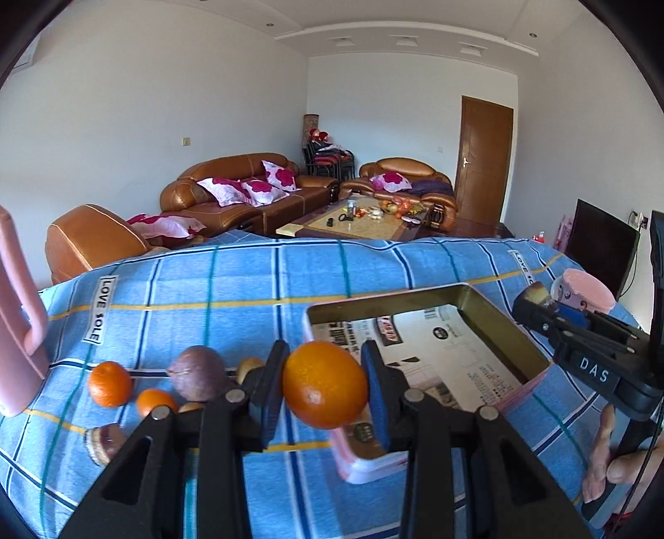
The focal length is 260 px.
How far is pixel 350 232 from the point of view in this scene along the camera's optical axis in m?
1.455

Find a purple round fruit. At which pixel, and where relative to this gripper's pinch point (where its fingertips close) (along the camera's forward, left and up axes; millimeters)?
(198, 373), offset (30, 92, -31)

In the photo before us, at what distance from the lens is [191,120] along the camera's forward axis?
6.354 feet

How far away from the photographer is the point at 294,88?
3.209m

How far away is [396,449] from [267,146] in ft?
12.311

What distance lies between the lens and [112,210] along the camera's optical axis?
1.501 meters

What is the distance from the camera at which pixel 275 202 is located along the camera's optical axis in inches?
90.72

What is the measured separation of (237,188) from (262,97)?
6.016 feet

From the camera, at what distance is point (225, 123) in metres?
2.358

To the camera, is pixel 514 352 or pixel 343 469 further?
pixel 514 352

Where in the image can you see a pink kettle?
(19, 315)

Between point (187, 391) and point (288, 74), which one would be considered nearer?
point (187, 391)

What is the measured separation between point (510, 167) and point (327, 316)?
449.4 cm

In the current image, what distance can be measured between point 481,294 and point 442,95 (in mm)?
4317

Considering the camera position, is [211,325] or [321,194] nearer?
[211,325]

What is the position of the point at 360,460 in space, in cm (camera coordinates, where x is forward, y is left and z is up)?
(10.9, -1.9, -9.3)

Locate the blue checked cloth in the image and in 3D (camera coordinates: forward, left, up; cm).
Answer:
(249,281), at (27.6, 8.4, 0.2)

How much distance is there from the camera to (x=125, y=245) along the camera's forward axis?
73.4 centimetres

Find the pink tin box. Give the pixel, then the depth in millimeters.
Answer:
(479, 299), 252 millimeters

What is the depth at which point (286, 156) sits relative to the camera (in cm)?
356.1

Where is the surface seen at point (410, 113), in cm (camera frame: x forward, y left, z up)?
(320.8, -135.8, 270.7)
